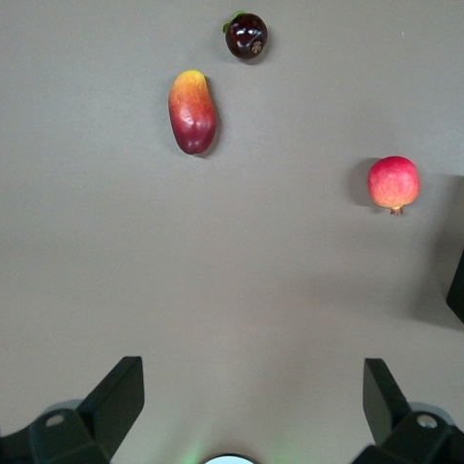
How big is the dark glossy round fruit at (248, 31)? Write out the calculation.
Actual size ≈ 6.0 cm
Opposite edges: (230, 50), (261, 20)
Size in pixels = sqrt((261 - 230)^2 + (50 - 20)^2) = 43 px
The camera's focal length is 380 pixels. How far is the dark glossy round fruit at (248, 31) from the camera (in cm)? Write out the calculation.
Depth = focal length * actual size / size in pixels = 380 * 6.0 / 43 = 53.0 cm
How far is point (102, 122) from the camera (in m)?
0.600
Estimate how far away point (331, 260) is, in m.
0.630
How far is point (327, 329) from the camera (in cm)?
65.2
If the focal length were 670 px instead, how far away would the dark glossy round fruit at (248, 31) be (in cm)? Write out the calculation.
Depth = focal length * actual size / size in pixels = 670 * 6.0 / 43 = 93.5 cm
